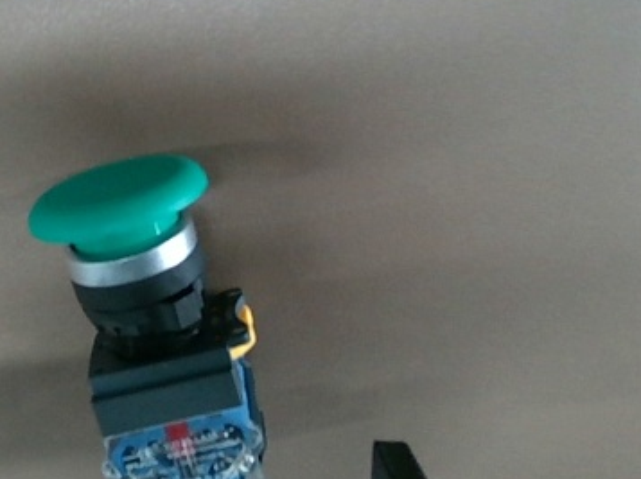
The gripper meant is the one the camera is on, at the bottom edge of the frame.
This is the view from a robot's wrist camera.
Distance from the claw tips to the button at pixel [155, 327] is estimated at 3.7 cm.
